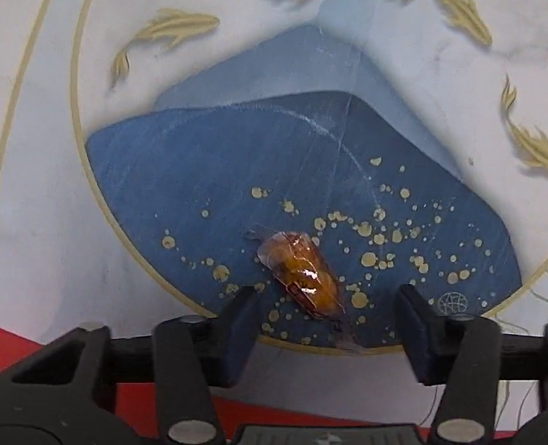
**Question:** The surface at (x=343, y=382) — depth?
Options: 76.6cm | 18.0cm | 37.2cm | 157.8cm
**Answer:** 18.0cm

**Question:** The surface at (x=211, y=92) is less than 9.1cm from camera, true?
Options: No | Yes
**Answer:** No

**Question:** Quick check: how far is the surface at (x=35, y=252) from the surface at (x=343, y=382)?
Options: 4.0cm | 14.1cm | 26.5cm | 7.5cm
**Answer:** 14.1cm

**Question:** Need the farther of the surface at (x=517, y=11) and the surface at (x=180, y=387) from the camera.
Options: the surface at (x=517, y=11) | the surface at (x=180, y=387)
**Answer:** the surface at (x=517, y=11)

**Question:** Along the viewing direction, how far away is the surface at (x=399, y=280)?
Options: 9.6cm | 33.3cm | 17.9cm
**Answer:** 17.9cm

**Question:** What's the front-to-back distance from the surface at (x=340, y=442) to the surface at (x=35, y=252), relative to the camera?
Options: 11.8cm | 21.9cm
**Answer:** 11.8cm

